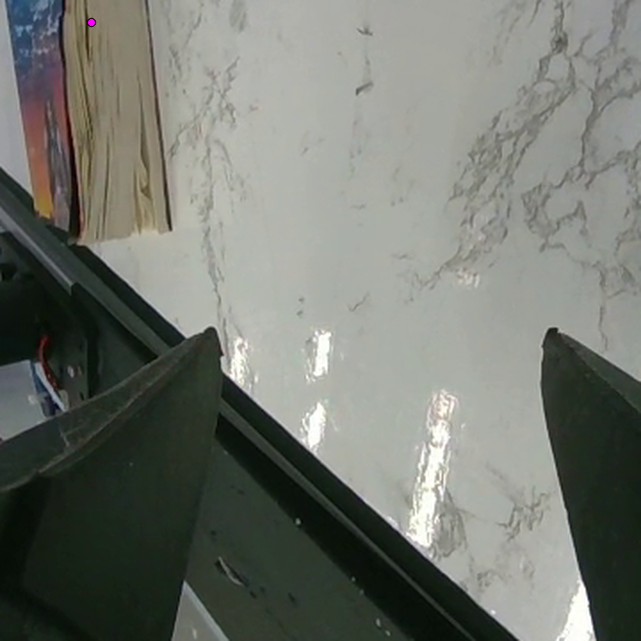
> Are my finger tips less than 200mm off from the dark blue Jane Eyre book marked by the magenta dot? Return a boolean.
false
